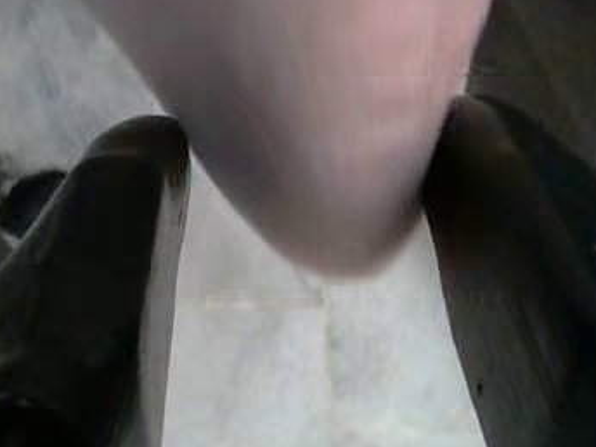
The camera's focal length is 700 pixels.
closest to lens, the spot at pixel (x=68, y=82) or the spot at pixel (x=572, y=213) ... spot at pixel (x=572, y=213)
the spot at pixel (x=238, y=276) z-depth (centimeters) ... 66
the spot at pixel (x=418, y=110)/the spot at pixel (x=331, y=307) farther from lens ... spot at pixel (x=331, y=307)
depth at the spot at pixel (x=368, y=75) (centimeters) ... 7
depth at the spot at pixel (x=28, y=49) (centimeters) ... 57
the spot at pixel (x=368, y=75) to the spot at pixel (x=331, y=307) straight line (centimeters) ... 63
